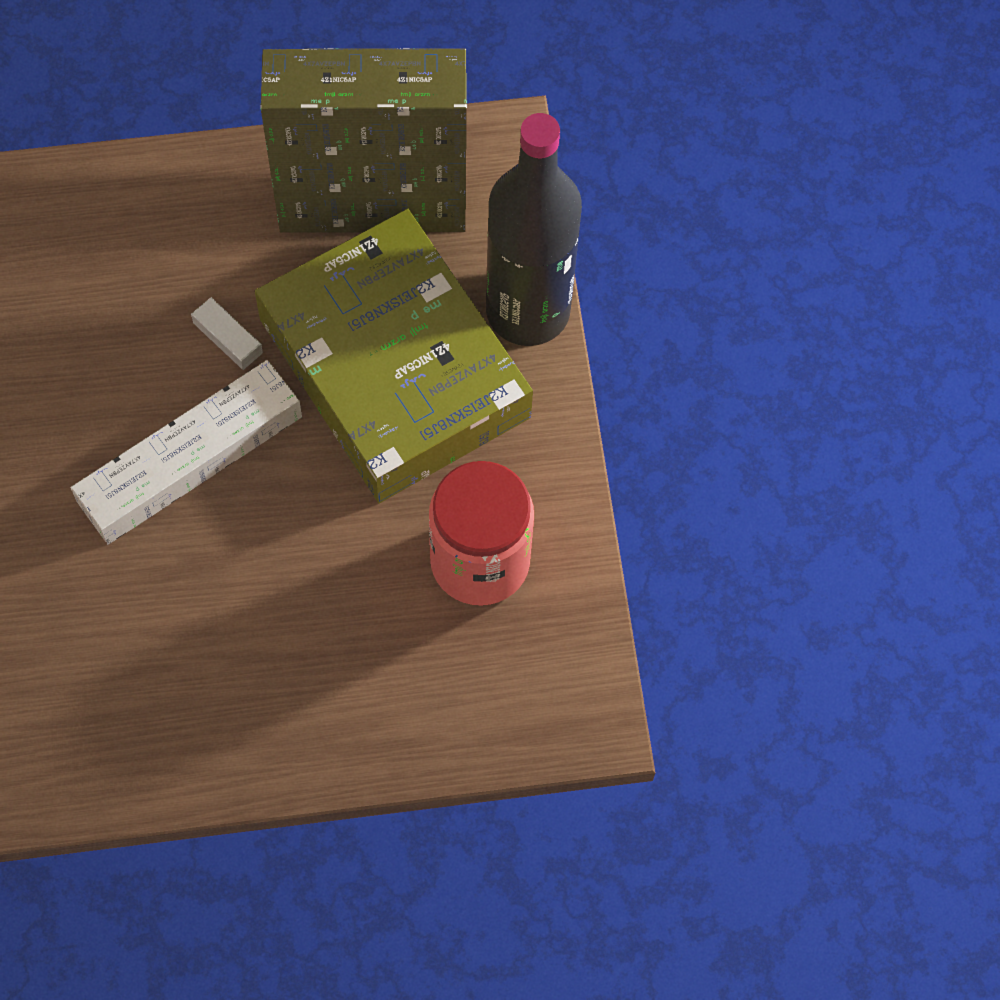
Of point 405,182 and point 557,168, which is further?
point 405,182

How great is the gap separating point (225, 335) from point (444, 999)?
995mm

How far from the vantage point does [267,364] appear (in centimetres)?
187.9

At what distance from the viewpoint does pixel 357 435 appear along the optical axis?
183.1cm

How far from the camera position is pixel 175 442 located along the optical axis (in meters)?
1.850

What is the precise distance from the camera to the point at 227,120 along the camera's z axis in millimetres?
2994

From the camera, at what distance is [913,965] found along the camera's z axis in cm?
258.3

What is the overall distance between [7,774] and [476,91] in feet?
4.977

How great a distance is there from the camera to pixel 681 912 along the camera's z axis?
8.534 feet

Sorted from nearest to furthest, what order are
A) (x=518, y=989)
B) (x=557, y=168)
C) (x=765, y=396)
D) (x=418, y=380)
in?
(x=557, y=168) → (x=418, y=380) → (x=518, y=989) → (x=765, y=396)

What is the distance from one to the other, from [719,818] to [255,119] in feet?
3.766

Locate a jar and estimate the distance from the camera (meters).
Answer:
(480, 533), 1.727 meters

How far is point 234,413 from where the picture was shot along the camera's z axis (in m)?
1.861

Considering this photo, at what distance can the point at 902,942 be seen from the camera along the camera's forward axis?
8.507ft

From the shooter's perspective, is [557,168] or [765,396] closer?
[557,168]

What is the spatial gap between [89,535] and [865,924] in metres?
1.183

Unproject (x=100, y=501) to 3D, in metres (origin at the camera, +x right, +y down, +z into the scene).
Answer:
(-0.336, 0.001, 1.829)

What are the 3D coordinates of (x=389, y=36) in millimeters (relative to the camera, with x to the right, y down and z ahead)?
(-155, -650, 3049)
